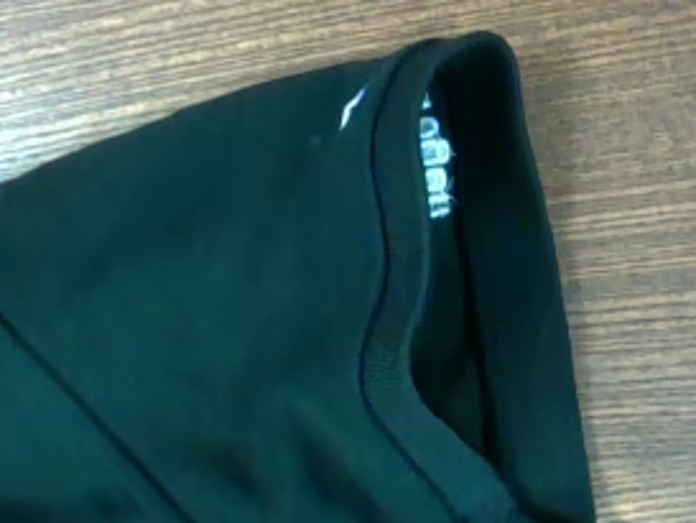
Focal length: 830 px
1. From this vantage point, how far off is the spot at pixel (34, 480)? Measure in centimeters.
Roughly 22.4cm.
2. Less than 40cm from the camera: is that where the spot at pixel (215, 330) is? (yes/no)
Yes.
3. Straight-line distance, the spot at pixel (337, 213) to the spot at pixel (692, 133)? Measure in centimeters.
Roughly 9.3cm.
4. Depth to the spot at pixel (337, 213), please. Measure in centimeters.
Roughly 21.5cm.
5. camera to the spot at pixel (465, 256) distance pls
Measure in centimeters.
Roughly 21.6cm.
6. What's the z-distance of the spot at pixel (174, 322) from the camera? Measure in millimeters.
Roughly 221mm.
